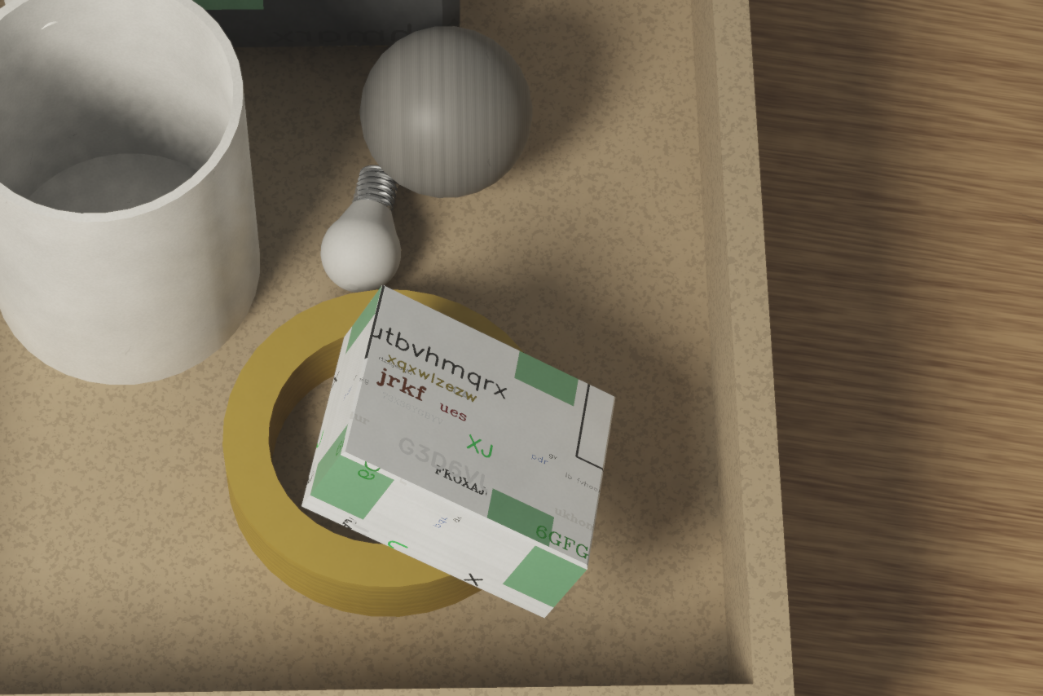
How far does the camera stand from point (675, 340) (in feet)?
3.603

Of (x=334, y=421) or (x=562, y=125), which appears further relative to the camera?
(x=562, y=125)

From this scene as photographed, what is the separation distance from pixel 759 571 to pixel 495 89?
19.1 centimetres

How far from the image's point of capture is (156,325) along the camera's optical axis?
1055 millimetres

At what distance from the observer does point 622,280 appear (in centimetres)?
110.8

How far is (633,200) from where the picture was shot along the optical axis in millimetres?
1123

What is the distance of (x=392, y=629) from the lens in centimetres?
104.9

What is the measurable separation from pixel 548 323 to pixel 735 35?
11.5cm

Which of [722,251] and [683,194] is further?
[683,194]

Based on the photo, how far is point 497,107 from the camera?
3.515 feet

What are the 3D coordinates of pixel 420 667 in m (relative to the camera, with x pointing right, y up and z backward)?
(-0.032, -0.100, -1.043)

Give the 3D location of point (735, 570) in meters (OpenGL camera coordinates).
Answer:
(0.066, -0.068, -1.018)

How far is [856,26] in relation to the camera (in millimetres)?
1160

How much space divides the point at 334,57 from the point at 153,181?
0.261 feet

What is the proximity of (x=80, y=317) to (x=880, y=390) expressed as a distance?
0.864ft

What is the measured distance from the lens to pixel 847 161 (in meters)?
1.135

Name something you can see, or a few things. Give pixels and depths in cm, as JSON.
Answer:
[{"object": "ball", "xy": [446, 112], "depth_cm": 106.6}, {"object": "box", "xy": [462, 452], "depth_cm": 99.0}]

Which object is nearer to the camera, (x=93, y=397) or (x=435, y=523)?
(x=435, y=523)
